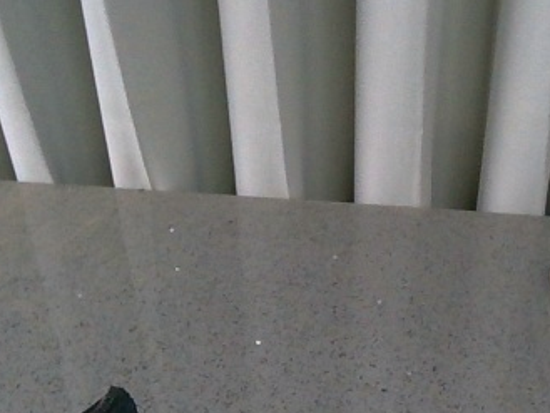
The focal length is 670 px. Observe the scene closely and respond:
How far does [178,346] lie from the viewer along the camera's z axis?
1.628 ft

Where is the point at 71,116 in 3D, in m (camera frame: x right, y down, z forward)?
(-0.218, -0.096, 0.758)

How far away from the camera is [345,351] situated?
480 millimetres

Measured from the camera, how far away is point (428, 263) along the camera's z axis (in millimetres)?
595

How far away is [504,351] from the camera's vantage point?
0.471m

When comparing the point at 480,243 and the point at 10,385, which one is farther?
the point at 480,243

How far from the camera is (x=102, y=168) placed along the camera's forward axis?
2.584 feet

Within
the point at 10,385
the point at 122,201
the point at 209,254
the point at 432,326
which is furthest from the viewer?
the point at 122,201

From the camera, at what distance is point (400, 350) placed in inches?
18.85

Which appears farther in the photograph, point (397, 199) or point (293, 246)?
point (397, 199)

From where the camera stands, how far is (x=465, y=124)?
26.43 inches

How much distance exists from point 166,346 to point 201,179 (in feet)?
1.016

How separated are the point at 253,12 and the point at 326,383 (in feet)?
1.126

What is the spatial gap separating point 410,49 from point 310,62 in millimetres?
106

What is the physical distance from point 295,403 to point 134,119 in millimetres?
371

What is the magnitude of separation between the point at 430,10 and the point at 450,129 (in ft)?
0.426

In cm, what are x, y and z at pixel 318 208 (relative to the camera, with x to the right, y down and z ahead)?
(4.7, 0.2, 71.6)

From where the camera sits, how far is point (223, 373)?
464mm

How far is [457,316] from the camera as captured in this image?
0.514 meters

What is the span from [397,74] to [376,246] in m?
0.161

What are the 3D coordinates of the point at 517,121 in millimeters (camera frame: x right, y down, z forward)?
(232, -82, 630)

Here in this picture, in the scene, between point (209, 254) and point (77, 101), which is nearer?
point (209, 254)

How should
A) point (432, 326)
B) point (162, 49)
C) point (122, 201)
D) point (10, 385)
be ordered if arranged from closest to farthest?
point (10, 385) < point (432, 326) < point (162, 49) < point (122, 201)
